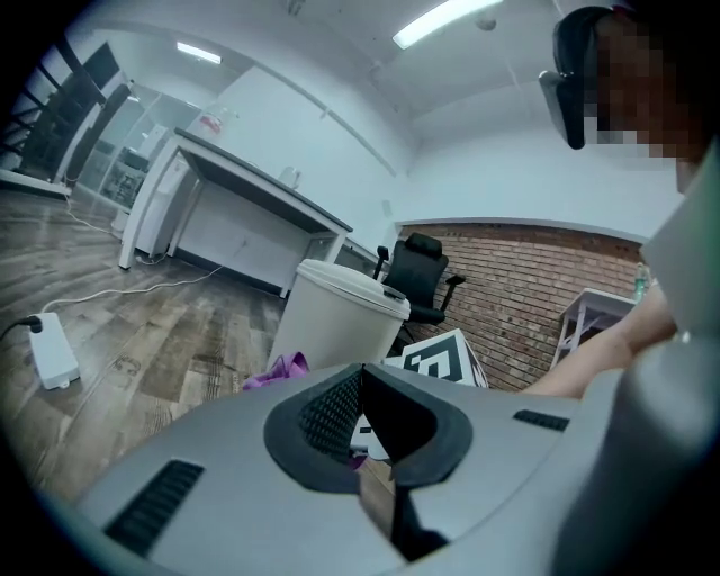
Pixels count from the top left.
Is the bin at pixel (x=338, y=317) less than 50 centimetres away from where the picture was taken? True or false?

true

How much distance separates the camera from the black office chair at pixel (x=419, y=270)?

roughly 146.4 centimetres

how far the black office chair at pixel (x=419, y=270) from the desk at pixel (x=261, y=188)

roughly 132.1 centimetres

What's the straight distance from the spot at pixel (x=497, y=273) over to the bin at pixel (x=338, y=317)?

roughly 150.8 centimetres

Compare the depth of the desk at pixel (x=261, y=188) and the spot at pixel (x=311, y=186); which is closer to the camera?

the desk at pixel (x=261, y=188)

Estimate, in the real 3D scene, the distance from the spot at pixel (x=311, y=186) to the spot at pixel (x=503, y=206).

roughly 185.3 centimetres

